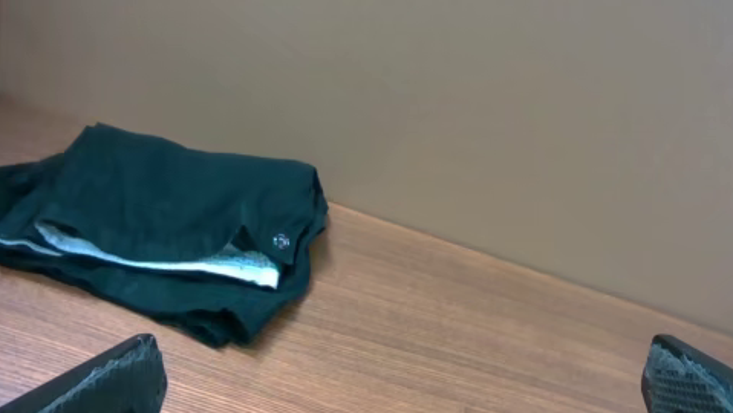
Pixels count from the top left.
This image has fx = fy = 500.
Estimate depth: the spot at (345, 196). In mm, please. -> 660 mm
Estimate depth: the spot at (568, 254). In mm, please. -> 645 mm
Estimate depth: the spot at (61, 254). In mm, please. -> 402 mm
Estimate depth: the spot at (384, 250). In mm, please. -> 598 mm
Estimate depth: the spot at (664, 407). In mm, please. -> 86 mm
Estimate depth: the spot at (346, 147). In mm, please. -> 630 mm
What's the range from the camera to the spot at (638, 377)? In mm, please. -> 510 mm
